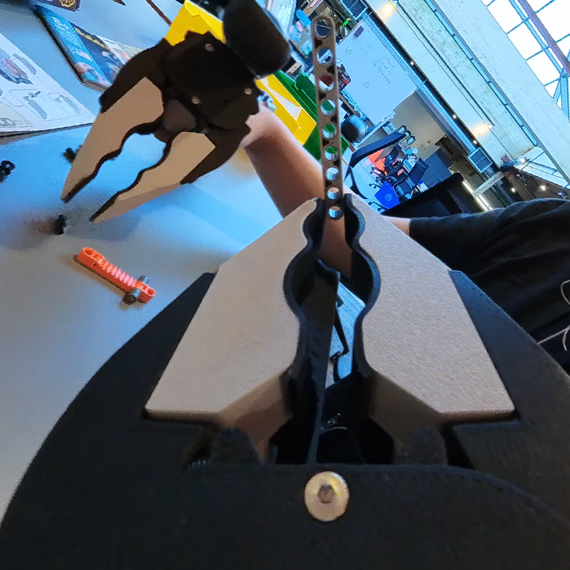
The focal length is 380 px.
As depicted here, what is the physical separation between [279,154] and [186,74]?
161mm

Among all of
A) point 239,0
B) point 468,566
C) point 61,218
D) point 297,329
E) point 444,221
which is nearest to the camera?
point 468,566

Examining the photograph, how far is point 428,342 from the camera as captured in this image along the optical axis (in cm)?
7.5

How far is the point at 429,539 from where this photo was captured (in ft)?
0.161

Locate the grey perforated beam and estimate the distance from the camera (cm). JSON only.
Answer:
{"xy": [328, 121], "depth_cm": 12.1}

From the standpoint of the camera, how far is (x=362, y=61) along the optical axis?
355.2 cm

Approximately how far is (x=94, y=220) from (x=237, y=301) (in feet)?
0.763

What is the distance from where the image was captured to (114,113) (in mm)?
265

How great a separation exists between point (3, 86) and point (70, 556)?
0.388 m

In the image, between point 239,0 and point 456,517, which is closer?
point 456,517

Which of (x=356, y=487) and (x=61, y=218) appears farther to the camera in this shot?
(x=61, y=218)

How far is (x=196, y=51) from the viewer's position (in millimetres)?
273

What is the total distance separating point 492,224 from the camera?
419 millimetres

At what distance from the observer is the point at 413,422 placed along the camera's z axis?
0.067 m

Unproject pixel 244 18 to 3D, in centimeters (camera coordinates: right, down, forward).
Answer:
(-2.3, -15.8, 20.5)

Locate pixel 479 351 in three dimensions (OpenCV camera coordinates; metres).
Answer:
(0.039, 0.013, 0.072)

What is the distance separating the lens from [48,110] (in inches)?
13.47

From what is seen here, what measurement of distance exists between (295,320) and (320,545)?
42 mm
